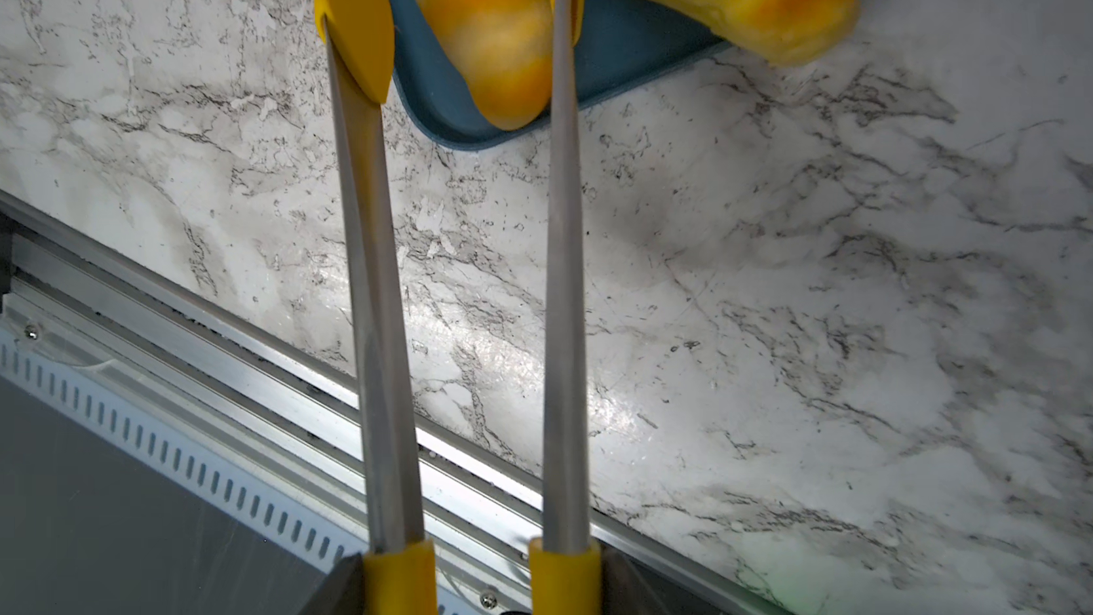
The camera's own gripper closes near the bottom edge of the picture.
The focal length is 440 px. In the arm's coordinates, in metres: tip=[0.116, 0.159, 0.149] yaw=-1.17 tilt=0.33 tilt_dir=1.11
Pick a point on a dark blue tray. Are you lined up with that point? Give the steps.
Dark blue tray: at (639, 39)
Where the gripper would land: (543, 375)
Gap right in the picture ≈ 0.036 m
Gap up in the picture ≈ 0.143 m
Picture right, in the arm's axes = (cos(yaw), sin(yaw)) = (cos(-1.17), sin(-1.17)) = (0.390, -0.921)
Picture up, in the arm's axes = (-sin(yaw), cos(yaw)) = (0.921, 0.390)
Move = gap right × picture right + gap up × picture up = 0.036 × (0.390, -0.921) + 0.143 × (0.921, 0.390) = (0.146, 0.023) m
Goal = tip + move = (0.116, 0.159) + (0.146, 0.023) = (0.262, 0.182) m
Length of the move = √(0.146² + 0.023²) = 0.148 m
Lined up (within 0.02 m)? 0.148 ≥ 0.02, so no
